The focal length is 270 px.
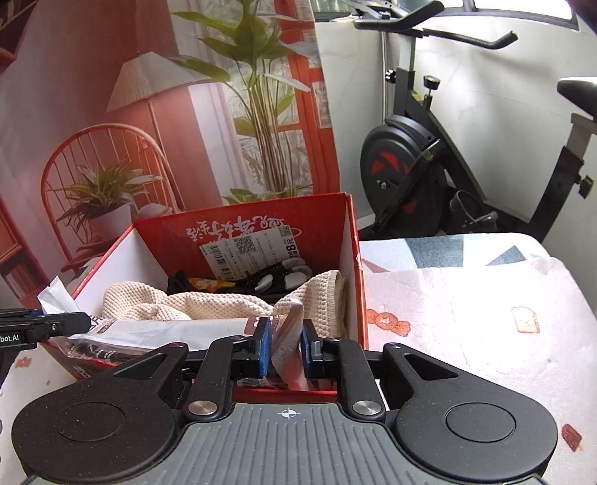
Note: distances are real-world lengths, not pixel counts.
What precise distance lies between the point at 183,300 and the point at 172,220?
12.6 cm

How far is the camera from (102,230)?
694mm

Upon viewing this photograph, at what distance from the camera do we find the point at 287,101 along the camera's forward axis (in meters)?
0.692

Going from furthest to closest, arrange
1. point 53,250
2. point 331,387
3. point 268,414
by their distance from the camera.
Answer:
point 53,250 > point 331,387 > point 268,414

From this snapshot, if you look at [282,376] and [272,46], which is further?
[272,46]

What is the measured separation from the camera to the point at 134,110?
0.564m

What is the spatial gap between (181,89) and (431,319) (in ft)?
2.395

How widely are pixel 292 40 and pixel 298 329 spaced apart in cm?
79.5

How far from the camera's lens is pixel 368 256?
16.42 inches

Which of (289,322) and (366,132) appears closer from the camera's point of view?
(289,322)

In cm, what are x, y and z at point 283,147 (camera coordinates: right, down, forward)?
(-0.6, -32.8, 76.3)

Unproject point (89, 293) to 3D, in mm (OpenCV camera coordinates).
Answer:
(-233, 38, 273)

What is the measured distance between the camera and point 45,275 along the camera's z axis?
66.7cm

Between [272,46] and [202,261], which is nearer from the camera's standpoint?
[202,261]

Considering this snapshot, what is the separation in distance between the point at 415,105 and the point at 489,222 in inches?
18.66

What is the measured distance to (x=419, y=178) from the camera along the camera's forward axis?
821 millimetres

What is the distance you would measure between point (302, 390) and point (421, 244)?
0.370 metres

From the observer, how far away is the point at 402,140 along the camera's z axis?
82.7cm

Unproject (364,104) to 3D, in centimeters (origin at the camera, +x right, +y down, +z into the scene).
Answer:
(35.9, -71.1, 108.3)

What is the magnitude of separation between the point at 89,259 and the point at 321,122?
0.831m

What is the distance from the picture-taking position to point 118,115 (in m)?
0.552

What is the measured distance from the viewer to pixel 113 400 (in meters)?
0.053

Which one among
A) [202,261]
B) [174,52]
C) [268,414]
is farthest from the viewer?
[174,52]
